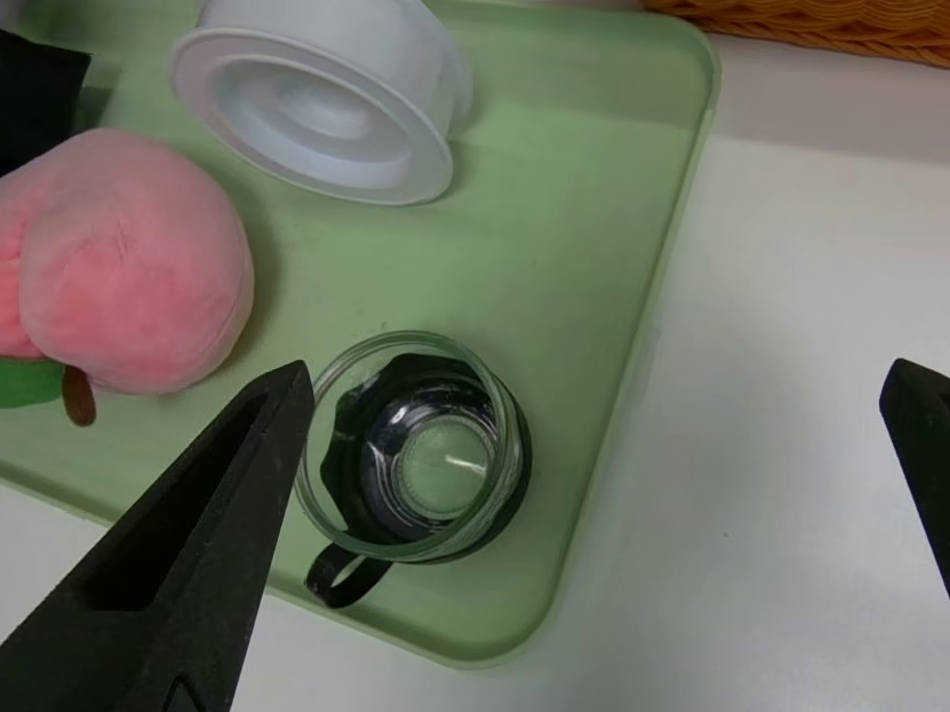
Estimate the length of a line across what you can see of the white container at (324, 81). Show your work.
Actual size ≈ 10.8 cm
Opposite edges: (182, 102), (471, 102)
Size in the image = 471 - 182 = 289 px
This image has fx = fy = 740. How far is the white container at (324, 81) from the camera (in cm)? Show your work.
Depth = focal length * actual size / size in the image = 740 * 10.8 / 289 = 27.7 cm
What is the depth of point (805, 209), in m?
0.282
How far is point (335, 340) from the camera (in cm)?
31.5
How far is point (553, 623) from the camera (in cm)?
26.7
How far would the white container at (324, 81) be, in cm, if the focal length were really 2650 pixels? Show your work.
Depth = focal length * actual size / size in the image = 2650 * 10.8 / 289 = 99.0 cm
